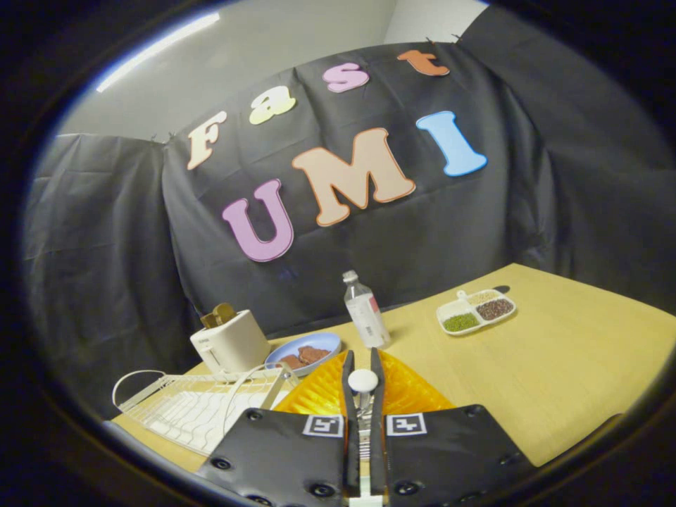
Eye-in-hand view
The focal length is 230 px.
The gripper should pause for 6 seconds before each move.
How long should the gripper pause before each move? It should pause for 6 seconds.
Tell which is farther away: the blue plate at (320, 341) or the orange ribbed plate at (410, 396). The blue plate.
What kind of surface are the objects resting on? A light wood-coloured tabletop
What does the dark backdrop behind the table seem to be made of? It seems to be made of black fabric.
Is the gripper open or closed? Nearly closed
